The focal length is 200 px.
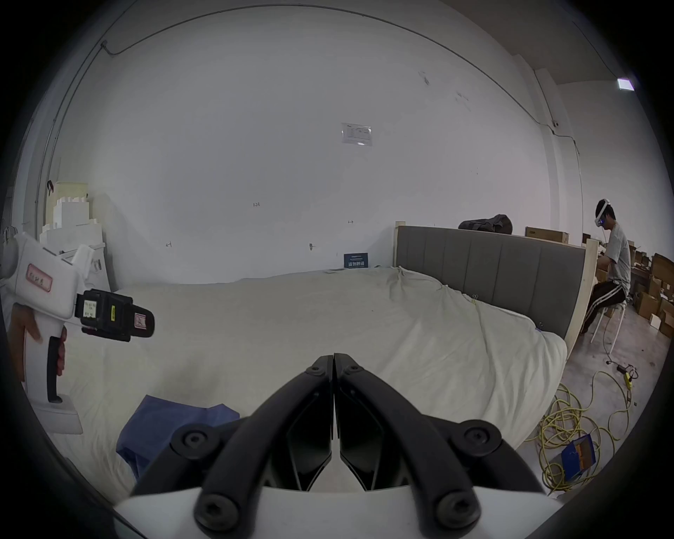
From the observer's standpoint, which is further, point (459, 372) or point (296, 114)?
point (296, 114)

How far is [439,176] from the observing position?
140.8 centimetres

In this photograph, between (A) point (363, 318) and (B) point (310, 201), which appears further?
(B) point (310, 201)

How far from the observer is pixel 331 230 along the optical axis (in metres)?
1.278

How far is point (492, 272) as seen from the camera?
595mm

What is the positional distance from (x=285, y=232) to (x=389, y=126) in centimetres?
110.1

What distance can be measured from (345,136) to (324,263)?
2.916ft

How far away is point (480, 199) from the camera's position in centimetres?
158.1

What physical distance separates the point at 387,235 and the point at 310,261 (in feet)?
1.900

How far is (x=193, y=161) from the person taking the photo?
3.069 ft

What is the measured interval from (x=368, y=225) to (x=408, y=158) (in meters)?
0.630

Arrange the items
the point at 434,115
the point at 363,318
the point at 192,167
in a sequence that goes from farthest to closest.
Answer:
the point at 434,115 → the point at 192,167 → the point at 363,318

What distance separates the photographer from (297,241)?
1.236 metres

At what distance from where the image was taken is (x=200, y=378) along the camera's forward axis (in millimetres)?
342

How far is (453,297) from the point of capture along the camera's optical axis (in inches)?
28.21

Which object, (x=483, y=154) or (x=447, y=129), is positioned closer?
(x=447, y=129)

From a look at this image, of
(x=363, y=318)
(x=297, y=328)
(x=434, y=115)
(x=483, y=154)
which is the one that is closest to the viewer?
(x=297, y=328)

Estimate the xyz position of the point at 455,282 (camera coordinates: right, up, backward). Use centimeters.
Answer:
(52.6, -5.7, -79.0)

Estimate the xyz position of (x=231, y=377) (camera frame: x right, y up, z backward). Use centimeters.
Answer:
(-23.8, -24.2, -36.6)

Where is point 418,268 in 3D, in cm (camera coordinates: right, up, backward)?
(45.8, 0.9, -107.1)

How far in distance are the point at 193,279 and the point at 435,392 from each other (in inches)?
54.86

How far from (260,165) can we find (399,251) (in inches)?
41.32

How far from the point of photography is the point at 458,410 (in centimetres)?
26.9
